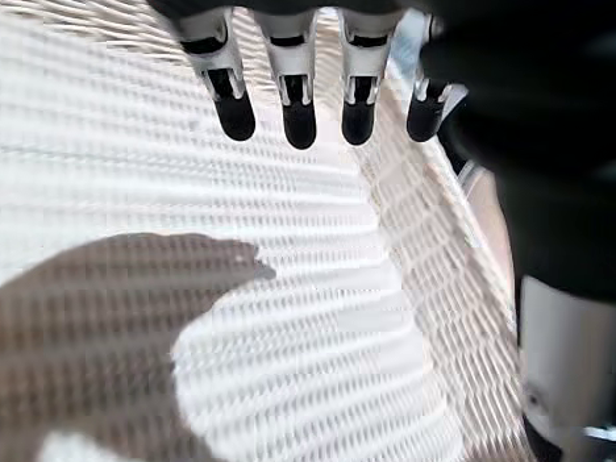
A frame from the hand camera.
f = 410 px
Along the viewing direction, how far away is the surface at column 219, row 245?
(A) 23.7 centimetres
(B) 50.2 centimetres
(A)

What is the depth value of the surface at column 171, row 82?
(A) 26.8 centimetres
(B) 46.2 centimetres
(A)

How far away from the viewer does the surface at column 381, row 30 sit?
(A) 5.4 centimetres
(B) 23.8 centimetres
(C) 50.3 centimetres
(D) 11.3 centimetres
(D)

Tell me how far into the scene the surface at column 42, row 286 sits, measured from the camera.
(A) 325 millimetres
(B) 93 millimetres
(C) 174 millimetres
(C)

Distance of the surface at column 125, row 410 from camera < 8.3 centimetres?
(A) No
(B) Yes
(A)

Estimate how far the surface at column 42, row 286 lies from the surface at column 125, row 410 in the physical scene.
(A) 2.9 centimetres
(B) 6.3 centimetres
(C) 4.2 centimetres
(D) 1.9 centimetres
(B)

